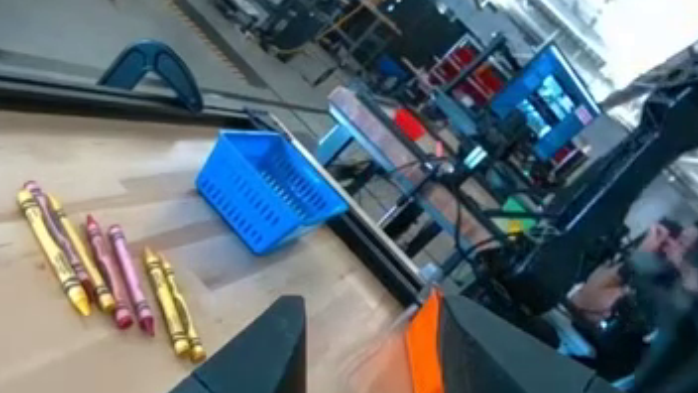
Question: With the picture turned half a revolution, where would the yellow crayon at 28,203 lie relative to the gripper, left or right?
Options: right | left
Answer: right

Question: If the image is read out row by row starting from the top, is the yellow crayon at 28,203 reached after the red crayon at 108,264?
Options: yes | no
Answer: no

